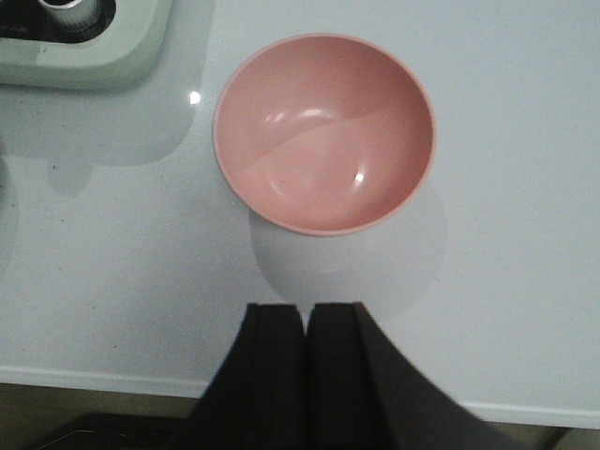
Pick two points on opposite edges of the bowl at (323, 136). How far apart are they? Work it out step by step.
Physical size: about 14.0 cm
Opposite edges: (213, 135), (434, 135)
Size in the image = 434 - 213 = 221 px
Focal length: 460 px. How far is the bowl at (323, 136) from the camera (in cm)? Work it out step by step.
Distance from the camera = focal length * physical size / size in the image = 460 * 14.0 / 221 = 29.1 cm
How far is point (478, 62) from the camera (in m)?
0.365
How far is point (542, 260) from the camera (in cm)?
31.8
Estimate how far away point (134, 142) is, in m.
0.340
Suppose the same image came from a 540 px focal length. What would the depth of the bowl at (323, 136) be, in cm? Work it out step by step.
Distance from the camera = focal length * physical size / size in the image = 540 * 14.0 / 221 = 34.2 cm
